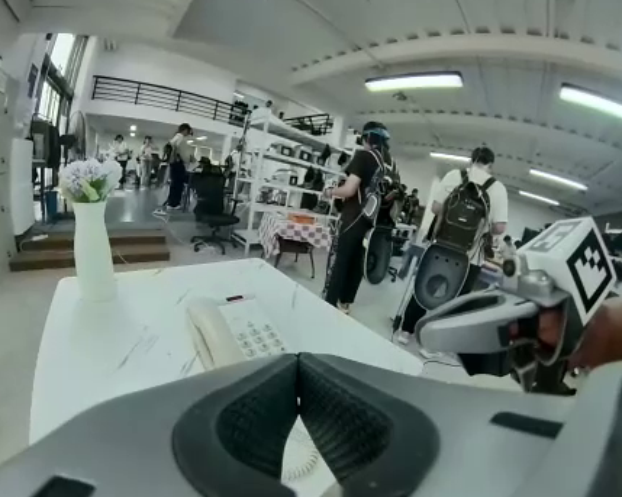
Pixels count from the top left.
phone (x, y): <237, 329>
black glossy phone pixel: not in frame
